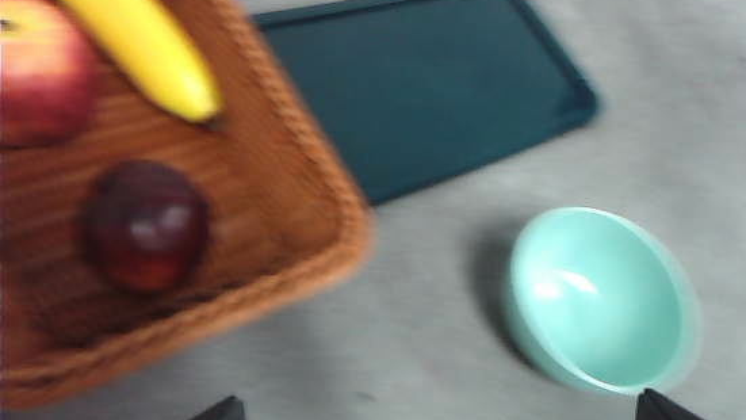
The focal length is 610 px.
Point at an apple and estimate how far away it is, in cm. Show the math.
Location: (39, 68)
Edges: (48, 3), (48, 142)
Size in the image = 142 − 3 = 139 px
Actual size ≈ 6.9 cm
Distance = focal length × actual size ÷ size in the image = 610 × 6.9 ÷ 139 = 30.3 cm
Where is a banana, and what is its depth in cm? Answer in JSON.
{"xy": [114, 18], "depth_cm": 33.8}
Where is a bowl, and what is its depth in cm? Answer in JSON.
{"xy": [607, 300], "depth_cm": 43.6}
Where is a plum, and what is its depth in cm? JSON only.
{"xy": [148, 225], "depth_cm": 28.6}
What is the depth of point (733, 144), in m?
0.574
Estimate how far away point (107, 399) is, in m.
0.308
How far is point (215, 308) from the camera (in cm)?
28.3
